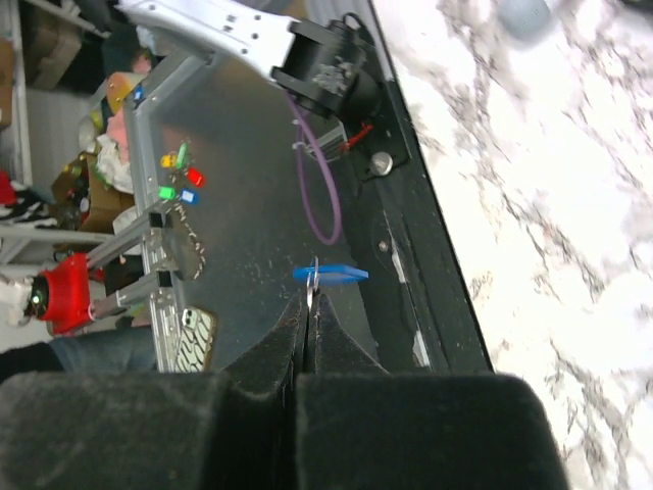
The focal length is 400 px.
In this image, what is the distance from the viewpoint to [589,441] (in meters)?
0.358

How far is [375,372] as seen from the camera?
0.257ft

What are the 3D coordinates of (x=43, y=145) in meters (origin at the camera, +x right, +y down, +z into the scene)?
(-1.656, -0.589, 2.293)

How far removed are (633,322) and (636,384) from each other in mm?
53

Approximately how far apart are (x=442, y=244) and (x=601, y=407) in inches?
8.27

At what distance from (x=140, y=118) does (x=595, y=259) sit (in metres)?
0.842

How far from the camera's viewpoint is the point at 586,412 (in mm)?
361

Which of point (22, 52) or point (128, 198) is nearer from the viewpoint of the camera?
point (128, 198)

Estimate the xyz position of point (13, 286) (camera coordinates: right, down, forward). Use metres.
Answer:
(-0.647, 0.080, 0.812)

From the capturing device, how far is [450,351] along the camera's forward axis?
43.5 centimetres

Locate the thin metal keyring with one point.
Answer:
(314, 278)

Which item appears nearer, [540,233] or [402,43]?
[540,233]

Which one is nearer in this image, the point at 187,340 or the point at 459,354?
the point at 459,354

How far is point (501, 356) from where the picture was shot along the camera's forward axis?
0.405 m

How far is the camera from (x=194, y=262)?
0.695 metres

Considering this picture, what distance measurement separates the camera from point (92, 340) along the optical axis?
1019 mm

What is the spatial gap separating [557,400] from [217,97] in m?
0.655

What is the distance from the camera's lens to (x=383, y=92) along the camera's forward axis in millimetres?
493
